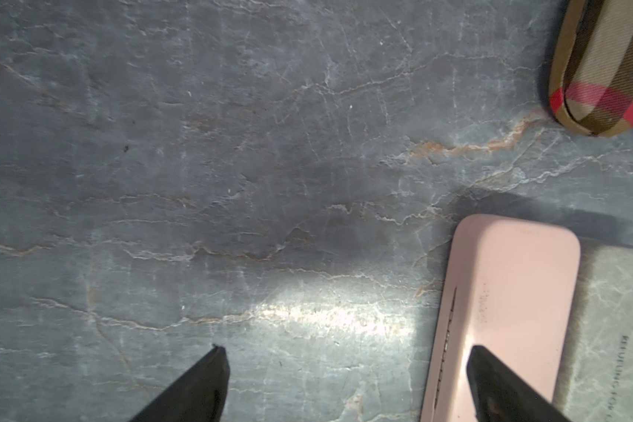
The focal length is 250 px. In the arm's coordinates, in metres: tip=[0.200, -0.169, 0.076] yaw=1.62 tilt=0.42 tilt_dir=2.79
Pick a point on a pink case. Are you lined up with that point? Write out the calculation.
Pink case: pixel (513, 263)
Going straight down, the gripper lands at: (324, 295)
Offset right in the picture: about 0.101 m
Offset up in the picture: about 0.023 m
Picture right, in the arm's axes = (cos(yaw), sin(yaw)) = (cos(1.62), sin(1.62)) = (-0.049, 0.999)
Picture up, in the arm's axes = (-sin(yaw), cos(yaw)) = (-0.999, -0.049)
Move = offset right * picture right + offset up * picture up = 0.101 * (-0.049, 0.999) + 0.023 * (-0.999, -0.049) = (-0.028, 0.100) m
New position = tip + move = (0.200, -0.169) + (-0.028, 0.100) = (0.172, -0.069) m
Distance to move = sqrt((-0.028)^2 + 0.100^2) = 0.104 m
Lined up (within 0.02 m)? 0.104 >= 0.02, so no
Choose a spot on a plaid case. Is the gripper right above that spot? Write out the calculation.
Plaid case: pixel (619, 38)
Going straight down, the gripper lands at: (324, 295)
Offset right in the picture: about 0.153 m
Offset up in the picture: about 0.136 m
Picture right, in the arm's axes = (cos(yaw), sin(yaw)) = (cos(1.62), sin(1.62)) = (-0.049, 0.999)
Picture up, in the arm's axes = (-sin(yaw), cos(yaw)) = (-0.999, -0.049)
Move = offset right * picture right + offset up * picture up = 0.153 * (-0.049, 0.999) + 0.136 * (-0.999, -0.049) = (-0.143, 0.146) m
New position = tip + move = (0.200, -0.169) + (-0.143, 0.146) = (0.057, -0.023) m
Distance to move = sqrt((-0.143)^2 + 0.146^2) = 0.204 m
Lined up (within 0.02 m)? 0.204 >= 0.02, so no
